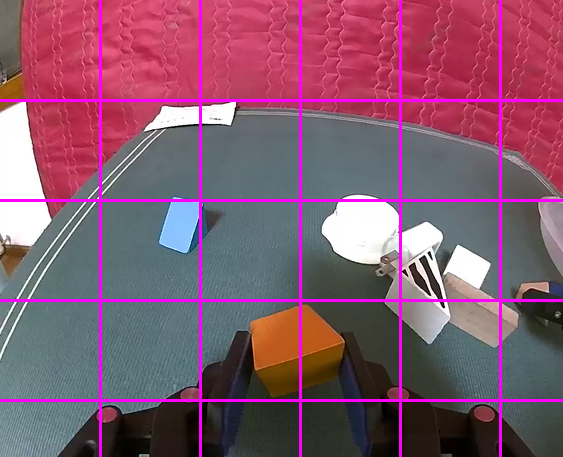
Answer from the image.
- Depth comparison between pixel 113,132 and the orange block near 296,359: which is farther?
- Pixel 113,132
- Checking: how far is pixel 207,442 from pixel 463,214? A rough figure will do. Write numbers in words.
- Twelve inches
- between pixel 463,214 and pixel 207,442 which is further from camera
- Pixel 463,214
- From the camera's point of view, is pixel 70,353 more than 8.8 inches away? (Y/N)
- N
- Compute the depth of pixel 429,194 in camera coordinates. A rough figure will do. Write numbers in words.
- Eleven inches
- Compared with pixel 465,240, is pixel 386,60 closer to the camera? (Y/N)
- N
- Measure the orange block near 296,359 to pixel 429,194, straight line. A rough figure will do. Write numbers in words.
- Eleven inches
